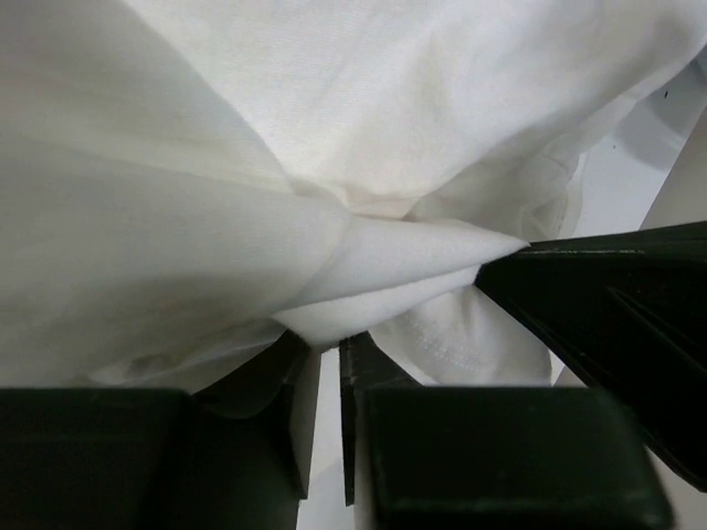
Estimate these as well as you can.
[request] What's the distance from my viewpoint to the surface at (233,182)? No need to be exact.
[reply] Approximately 10 centimetres
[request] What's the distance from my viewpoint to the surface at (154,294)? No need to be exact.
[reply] Approximately 9 centimetres
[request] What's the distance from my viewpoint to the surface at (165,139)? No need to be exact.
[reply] Approximately 9 centimetres
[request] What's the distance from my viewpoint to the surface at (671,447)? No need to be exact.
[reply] Approximately 12 centimetres
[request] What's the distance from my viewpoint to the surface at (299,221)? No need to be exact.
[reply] Approximately 10 centimetres
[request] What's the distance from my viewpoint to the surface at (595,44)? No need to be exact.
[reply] Approximately 16 centimetres
